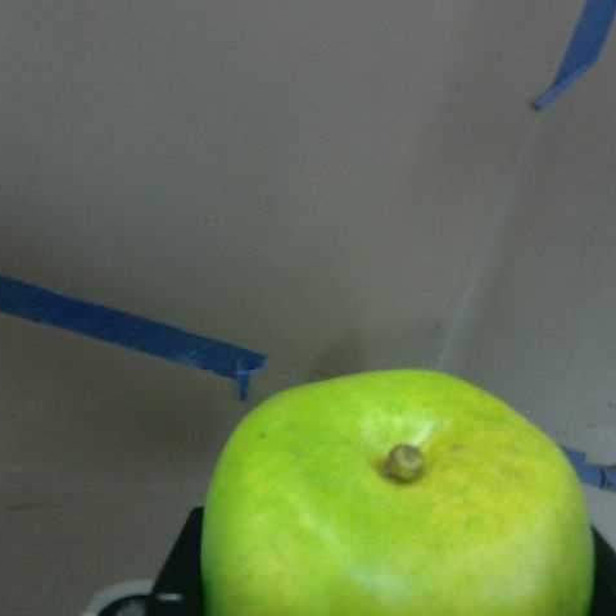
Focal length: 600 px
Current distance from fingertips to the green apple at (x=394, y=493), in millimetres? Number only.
26
